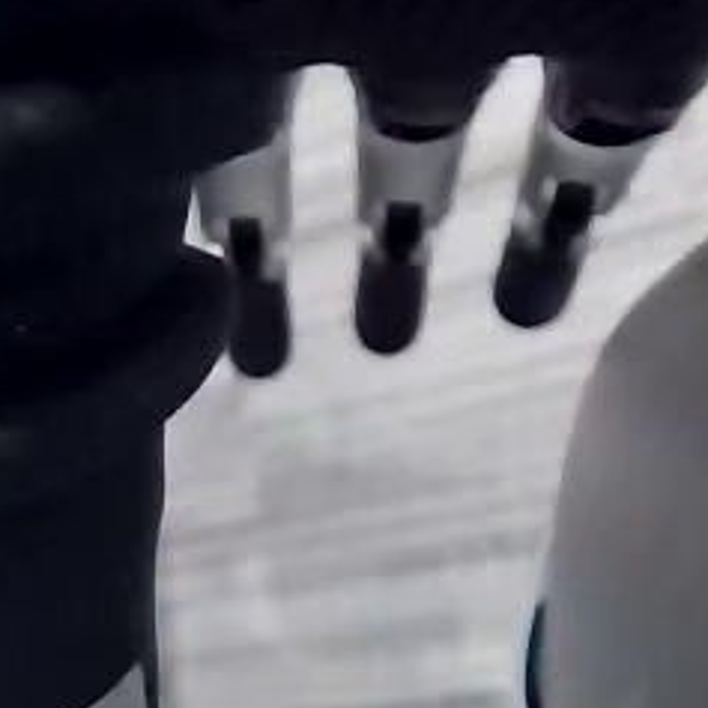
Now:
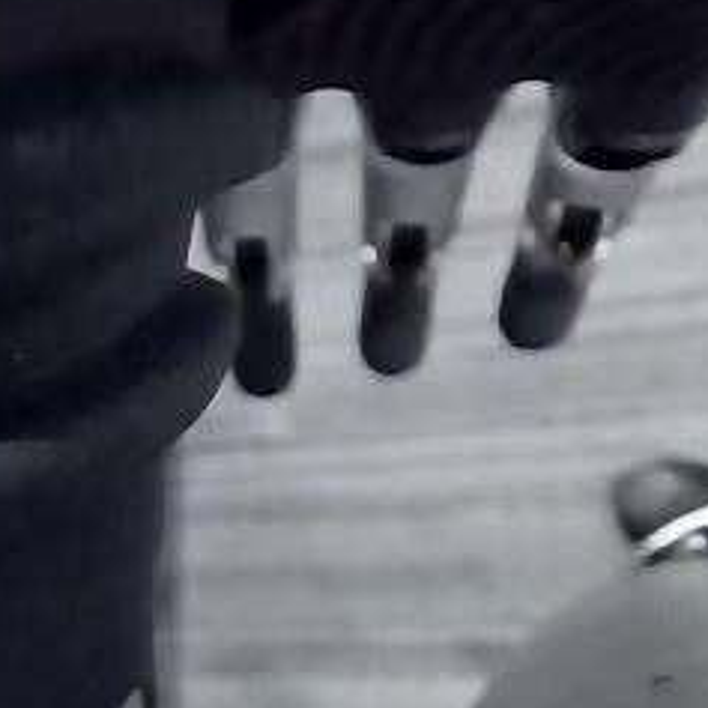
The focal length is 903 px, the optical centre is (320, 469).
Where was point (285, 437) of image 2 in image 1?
[255, 512]
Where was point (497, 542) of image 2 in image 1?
[456, 598]
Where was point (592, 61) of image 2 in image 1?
on the gripper
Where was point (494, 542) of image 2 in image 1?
[453, 598]
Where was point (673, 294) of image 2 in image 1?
[596, 352]
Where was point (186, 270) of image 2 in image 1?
on the gripper
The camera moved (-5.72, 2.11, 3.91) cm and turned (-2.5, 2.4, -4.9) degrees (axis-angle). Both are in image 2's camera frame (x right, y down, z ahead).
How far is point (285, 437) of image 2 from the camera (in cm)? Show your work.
In image 1: (255, 512)
Lens distortion: small
Corrected for the turn = (255, 512) rotated by (2.5, -2.4, 4.9) degrees = (215, 465)
Shift in x = 215 - 285 = -70 px
Pixels from centre = 215 - 320 = -105 px
Depth = (focal length * move right - pixels from centre * move ahead) / shift = (903 * (-5.72) - (-105) * 3.91) / (-70) = (-5165.16 - (-410.55)) / (-70) = -4754.61 / (-70) = 67.9 cm
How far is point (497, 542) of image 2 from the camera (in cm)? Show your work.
In image 1: (456, 598)
Lens distortion: small
Corrected for the turn = (456, 598) rotated by (2.5, -2.4, 4.9) degrees = (407, 567)
Shift in x = 407 - 497 = -90 px
Pixels from centre = 407 - 320 = 87 px
Depth = (focal length * move right - pixels from centre * move ahead) / shift = (903 * (-5.72) - 87 * 3.91) / (-90) = (-5165.16 - 340.17) / (-90) = -5505.33 / (-90) = 61.2 cm
